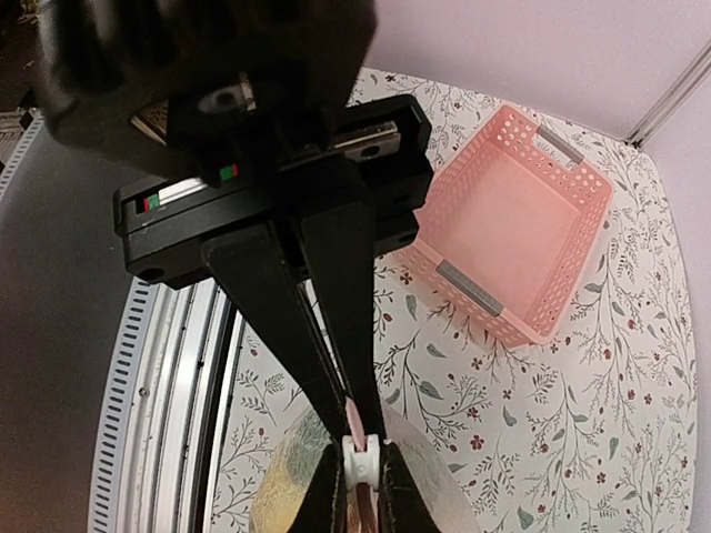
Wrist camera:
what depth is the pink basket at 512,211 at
50.5 centimetres.
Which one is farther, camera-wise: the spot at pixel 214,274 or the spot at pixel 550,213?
The spot at pixel 550,213.
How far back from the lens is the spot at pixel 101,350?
37.2 centimetres.
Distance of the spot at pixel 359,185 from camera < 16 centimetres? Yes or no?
Yes.
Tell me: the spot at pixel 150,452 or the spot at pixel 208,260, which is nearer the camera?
The spot at pixel 208,260.
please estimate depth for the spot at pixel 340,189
9.4 centimetres.
